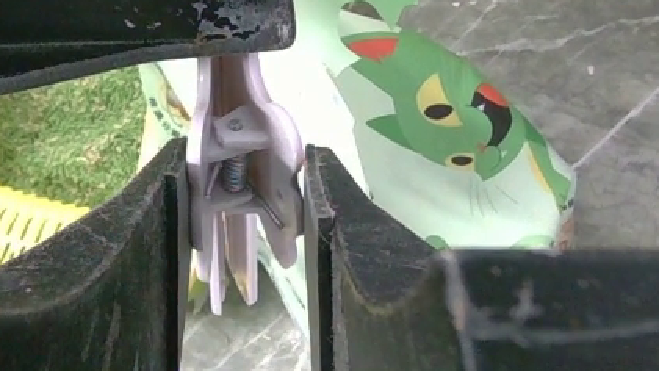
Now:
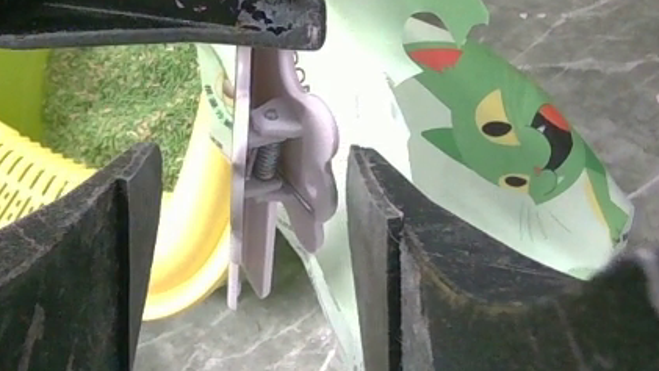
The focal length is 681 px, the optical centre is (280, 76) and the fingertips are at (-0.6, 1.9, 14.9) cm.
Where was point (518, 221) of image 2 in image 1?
[468, 198]
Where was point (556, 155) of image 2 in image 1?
[497, 131]
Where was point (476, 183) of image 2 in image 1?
[423, 166]
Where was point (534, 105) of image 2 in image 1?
[472, 85]
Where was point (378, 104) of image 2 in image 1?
[321, 96]
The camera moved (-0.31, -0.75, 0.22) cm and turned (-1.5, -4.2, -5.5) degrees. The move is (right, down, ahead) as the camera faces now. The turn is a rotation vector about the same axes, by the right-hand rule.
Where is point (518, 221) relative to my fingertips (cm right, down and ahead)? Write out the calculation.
In image 1: (468, 198)
Lens distortion: small
Without the rotation = (468, 198) rotated by (1.5, 4.2, 5.5) degrees = (510, 202)
Parallax in y = 202 - 221 = -19 px
Pixels from centre = 202 - 76 = 126 px
Depth = (focal length * move down - pixels from centre * move ahead) / parallax = (681 * (-0.75) - 126 * 0.22) / (-19) = (-510.75 - 27.72) / (-19) = -538.47 / (-19) = 28.3 cm
Right of the camera = (x - centre x) * depth / focal length = (518 - 280) * 28.3 / 681 = 9.9 cm
Down from the camera = (y - centre y) * depth / focal length = (221 - 76) * 28.3 / 681 = 6.0 cm
From the fingertips = (right, down, depth) - fingertips = (9.9, 6.0, 28.3) - (-0.6, 1.9, 14.9) = (10.5, 4.1, 13.4) cm
Is that point where the fingertips would close? no
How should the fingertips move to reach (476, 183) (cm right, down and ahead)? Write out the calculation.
In image 1: (423, 166)
Lens distortion: small
Without the rotation = (423, 166) rotated by (1.5, 4.2, 5.5) degrees = (467, 165)
Parallax in y = 165 - 183 = -18 px
Pixels from centre = 165 - 76 = 89 px
Depth = (focal length * move down - pixels from centre * move ahead) / parallax = (681 * (-0.75) - 89 * 0.22) / (-18) = (-510.75 - 19.58) / (-18) = -530.33 / (-18) = 29.5 cm
Right of the camera = (x - centre x) * depth / focal length = (476 - 280) * 29.5 / 681 = 8.5 cm
Down from the camera = (y - centre y) * depth / focal length = (183 - 76) * 29.5 / 681 = 4.6 cm
From the fingertips = (right, down, depth) - fingertips = (8.5, 4.6, 29.5) - (-0.6, 1.9, 14.9) = (9.1, 2.7, 14.6) cm
Is that point where the fingertips would close? no
